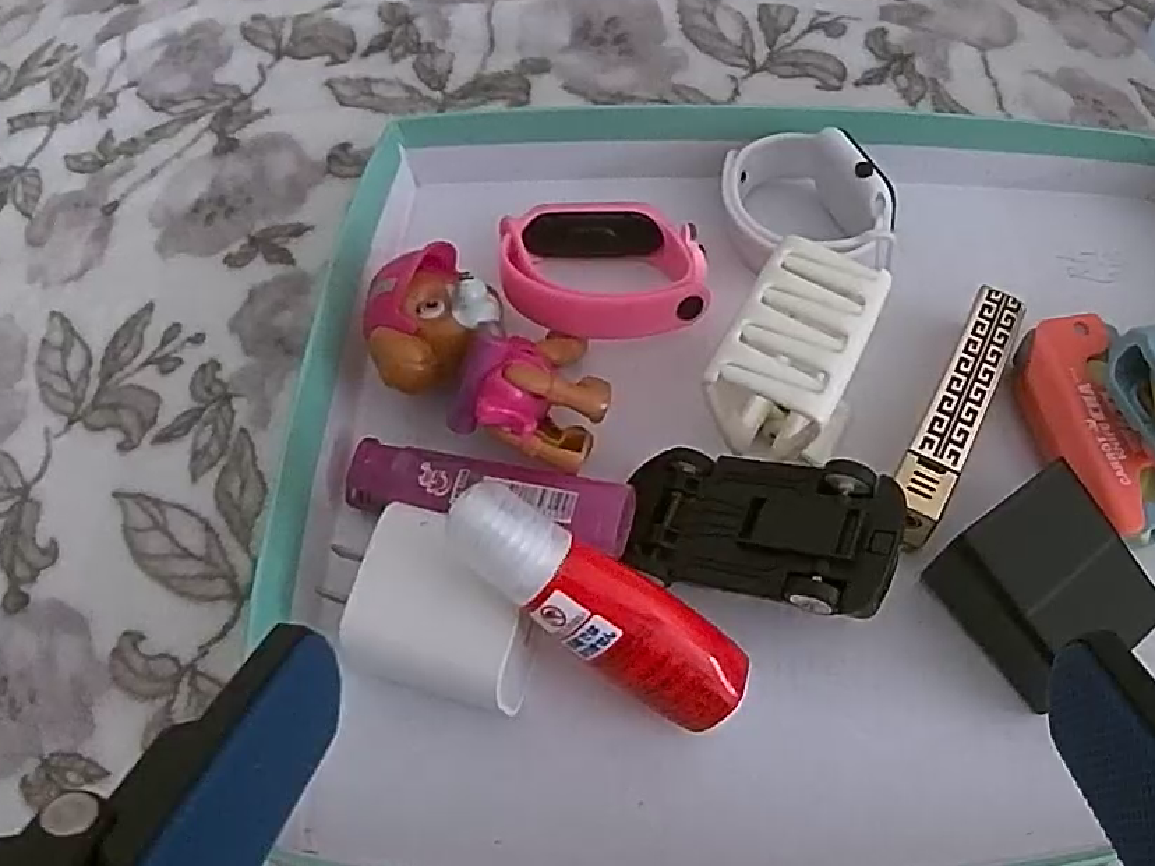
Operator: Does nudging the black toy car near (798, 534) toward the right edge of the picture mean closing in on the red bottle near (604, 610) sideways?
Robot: no
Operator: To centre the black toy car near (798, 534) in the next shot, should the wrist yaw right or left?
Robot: right
